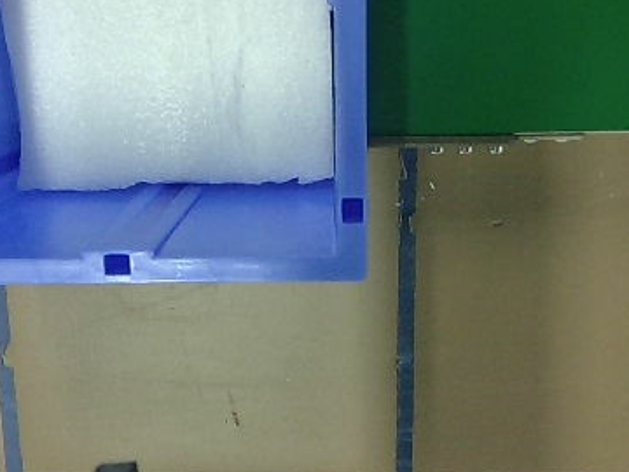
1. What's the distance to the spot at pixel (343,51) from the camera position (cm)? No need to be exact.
about 30 cm
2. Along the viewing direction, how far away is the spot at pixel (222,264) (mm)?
about 326 mm
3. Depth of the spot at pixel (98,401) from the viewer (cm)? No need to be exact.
about 50 cm
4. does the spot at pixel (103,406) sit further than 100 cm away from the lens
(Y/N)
N
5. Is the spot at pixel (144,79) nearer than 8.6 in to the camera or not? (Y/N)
N
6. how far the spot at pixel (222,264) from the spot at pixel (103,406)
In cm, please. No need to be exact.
about 22 cm
